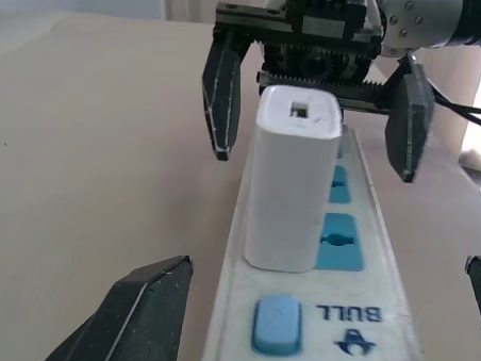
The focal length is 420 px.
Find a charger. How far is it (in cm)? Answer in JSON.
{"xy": [291, 179], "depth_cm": 11.2}
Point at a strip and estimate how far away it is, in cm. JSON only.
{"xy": [321, 324], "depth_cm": 11.5}
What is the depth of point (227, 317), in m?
0.11
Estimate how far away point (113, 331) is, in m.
0.07
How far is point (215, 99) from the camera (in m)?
0.17
